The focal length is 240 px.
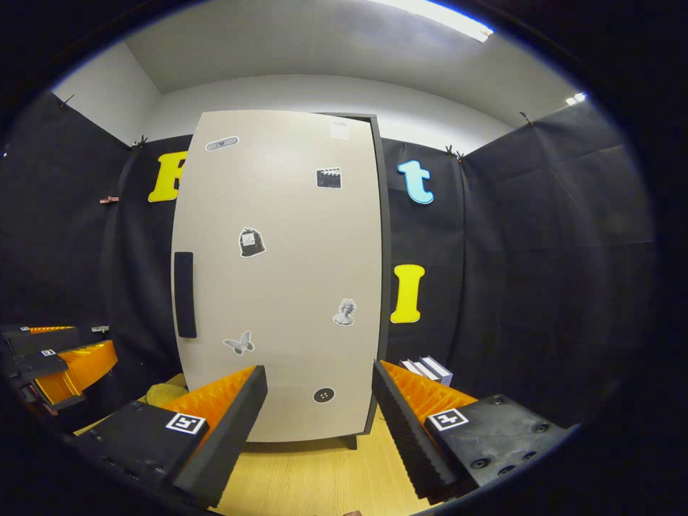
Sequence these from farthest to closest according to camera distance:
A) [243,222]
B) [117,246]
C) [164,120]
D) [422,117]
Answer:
[422,117], [164,120], [117,246], [243,222]

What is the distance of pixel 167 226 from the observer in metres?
0.732

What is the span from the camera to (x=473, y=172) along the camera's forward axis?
96.1cm

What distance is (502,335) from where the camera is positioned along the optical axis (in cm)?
70.6

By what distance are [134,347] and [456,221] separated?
1669 mm

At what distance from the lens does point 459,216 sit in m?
1.044

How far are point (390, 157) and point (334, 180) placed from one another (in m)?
0.850

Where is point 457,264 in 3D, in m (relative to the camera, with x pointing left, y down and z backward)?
(-0.556, 0.030, -1.024)

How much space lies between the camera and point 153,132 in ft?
2.390

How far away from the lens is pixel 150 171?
0.700m

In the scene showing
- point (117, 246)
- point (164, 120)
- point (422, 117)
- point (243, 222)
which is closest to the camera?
point (243, 222)

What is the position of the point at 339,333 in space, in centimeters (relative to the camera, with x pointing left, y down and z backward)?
(0.5, 12.8, -32.6)

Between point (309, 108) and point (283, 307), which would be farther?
point (309, 108)

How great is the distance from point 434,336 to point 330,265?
35.47 inches

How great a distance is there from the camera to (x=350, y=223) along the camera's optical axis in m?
0.346

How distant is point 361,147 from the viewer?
1.215ft

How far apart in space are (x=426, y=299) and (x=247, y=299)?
88.5cm

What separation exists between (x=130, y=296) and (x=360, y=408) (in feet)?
3.271

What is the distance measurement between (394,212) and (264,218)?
78.7 centimetres

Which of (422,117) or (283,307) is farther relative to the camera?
(422,117)

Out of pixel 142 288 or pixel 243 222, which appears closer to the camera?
pixel 243 222

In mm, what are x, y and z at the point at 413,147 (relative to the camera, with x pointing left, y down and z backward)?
(-392, -669, -1078)

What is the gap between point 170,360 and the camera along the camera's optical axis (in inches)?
28.38
